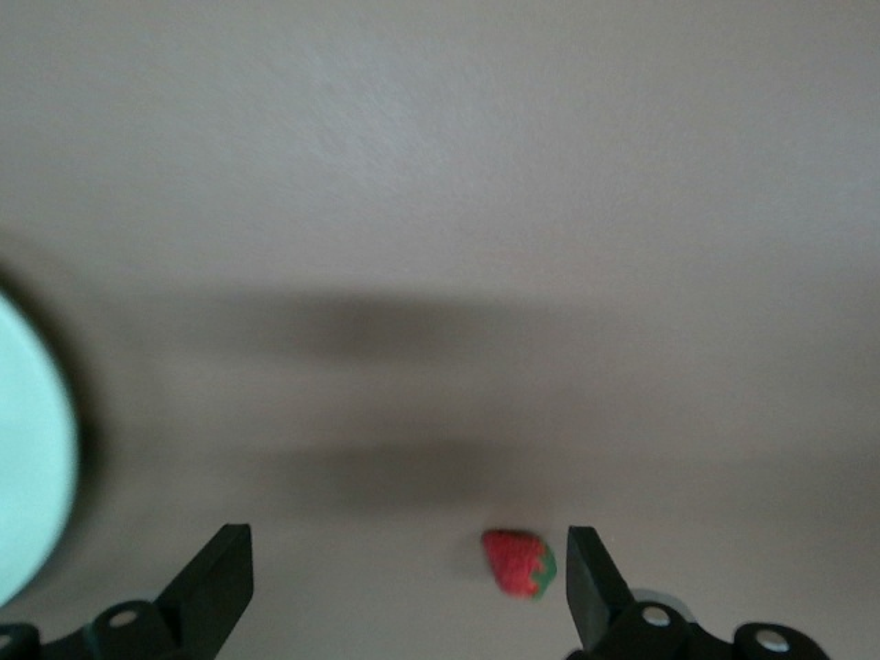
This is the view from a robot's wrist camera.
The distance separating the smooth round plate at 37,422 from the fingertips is 18.4cm.
